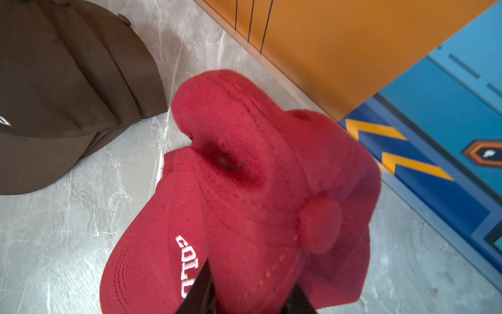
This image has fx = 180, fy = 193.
Query: how far from the cap located at [81, 84] are the gripper tips right now
In cm, please. Round it. Digits only.
Result: 23
